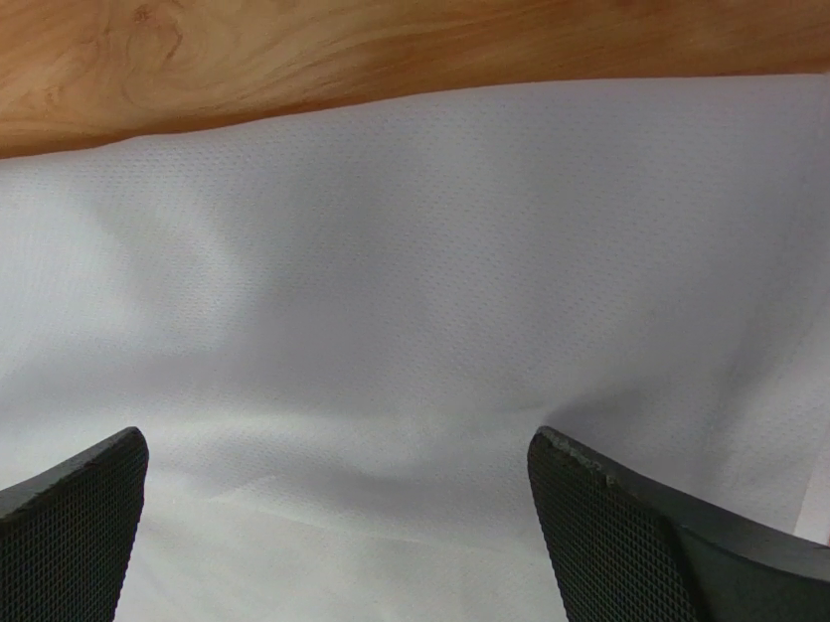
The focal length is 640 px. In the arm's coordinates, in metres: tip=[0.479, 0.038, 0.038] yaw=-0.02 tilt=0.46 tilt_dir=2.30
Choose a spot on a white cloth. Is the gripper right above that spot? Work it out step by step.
White cloth: pixel (336, 291)
Going straight down, the gripper lands at: (366, 385)
Gap right in the image ≈ -0.008 m
Gap up in the image ≈ 0.026 m
Image right, in the arm's axes = (cos(yaw), sin(yaw)) = (cos(-0.02), sin(-0.02)) = (1.000, -0.020)
Image up, in the arm's axes = (-sin(yaw), cos(yaw)) = (0.020, 1.000)
Move = gap right × image right + gap up × image up = -0.008 × (1.000, -0.020) + 0.026 × (0.020, 1.000) = (-0.007, 0.026) m
New position = tip + move = (0.479, 0.038) + (-0.007, 0.026) = (0.472, 0.064) m
Length of the move = √((-0.007)² + 0.026²) = 0.027 m
Lined up (within 0.02 m)? 0.027 ≥ 0.02, so no
